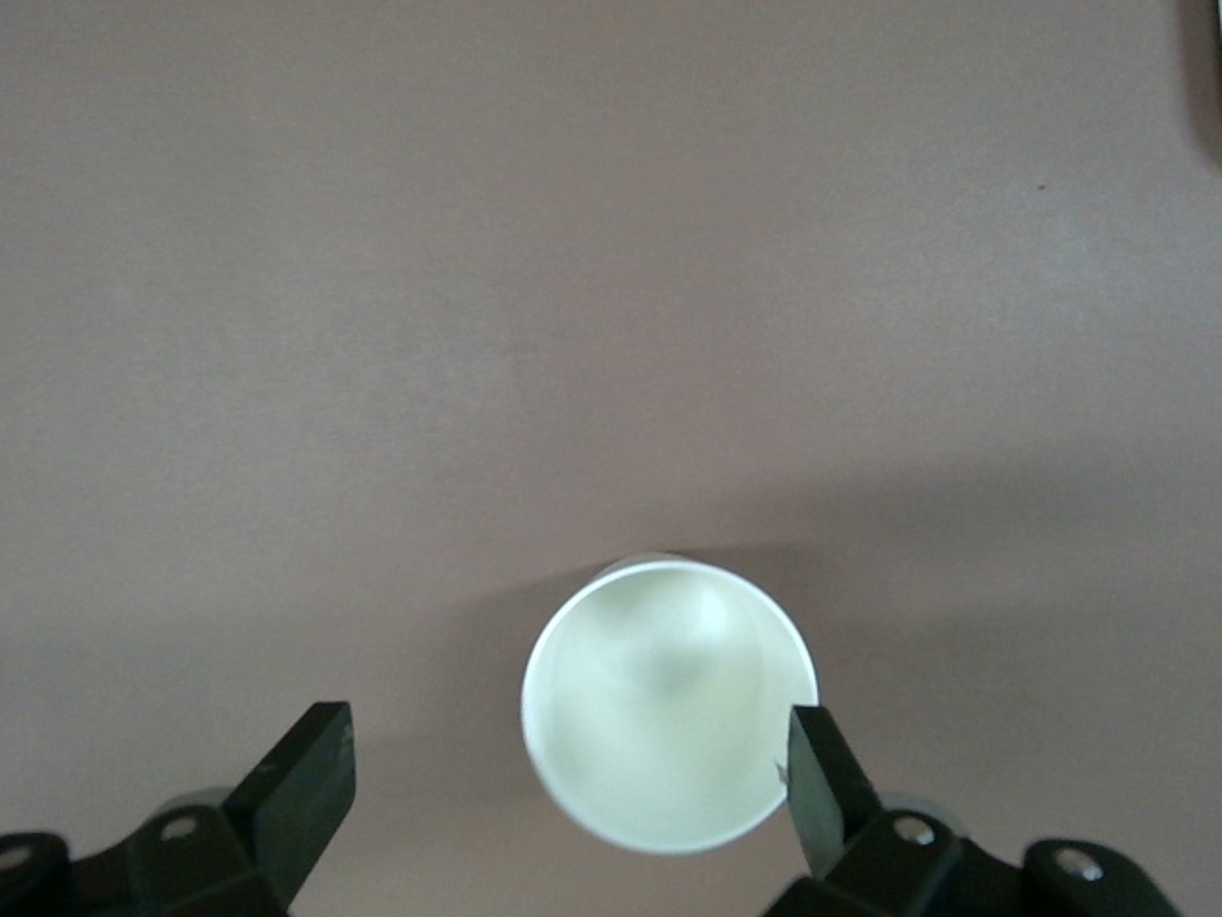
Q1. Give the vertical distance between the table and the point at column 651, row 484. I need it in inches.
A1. ~0.0 inches.

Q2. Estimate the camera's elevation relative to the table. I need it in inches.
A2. ~10.6 inches.

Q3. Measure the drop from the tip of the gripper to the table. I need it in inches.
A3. ~4.2 inches.

